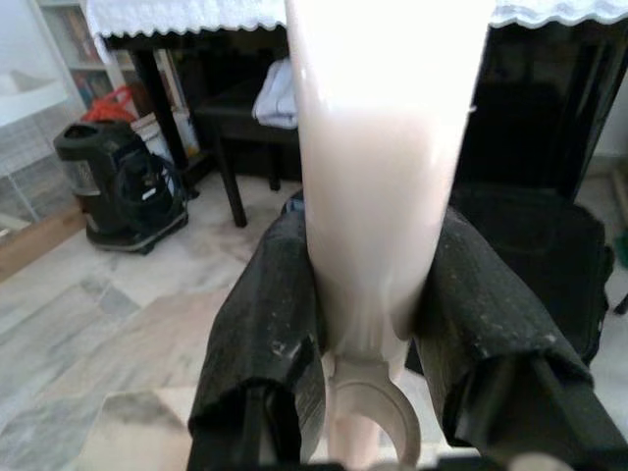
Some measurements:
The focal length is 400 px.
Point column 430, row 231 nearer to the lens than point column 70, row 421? Yes
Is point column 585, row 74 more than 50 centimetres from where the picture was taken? Yes
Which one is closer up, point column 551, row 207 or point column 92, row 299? It looks like point column 551, row 207 is nearer.
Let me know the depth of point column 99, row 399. Looks like 92.1 centimetres.
